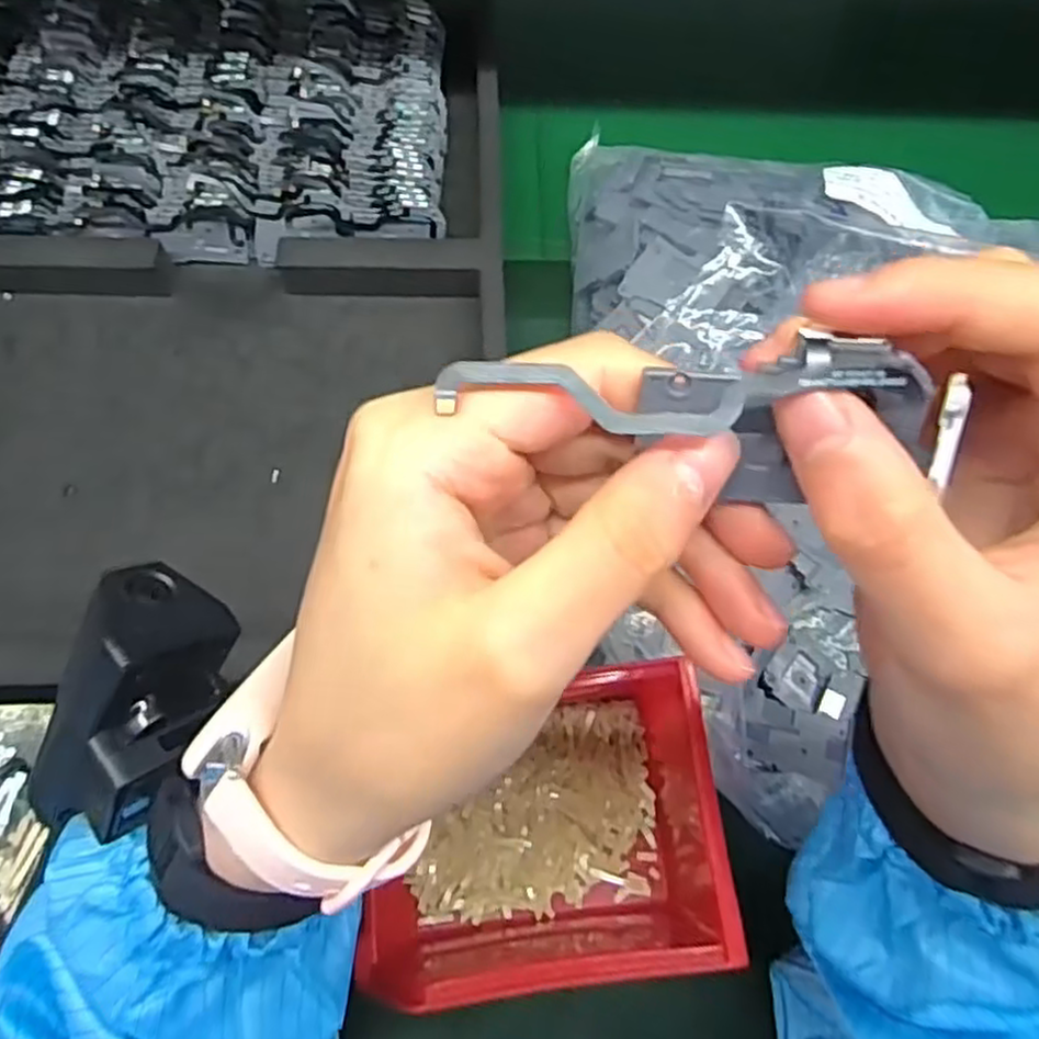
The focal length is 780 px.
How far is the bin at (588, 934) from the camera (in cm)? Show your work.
Opposite edges: (353, 974), (742, 919)
True size: about 15.7 cm
Apparent size = sqrt((742 - 353)^2 + (974 - 919)^2) = 393 px
Depth = focal length * true size / apparent size = 780 * 15.7 / 393 = 31.2 cm
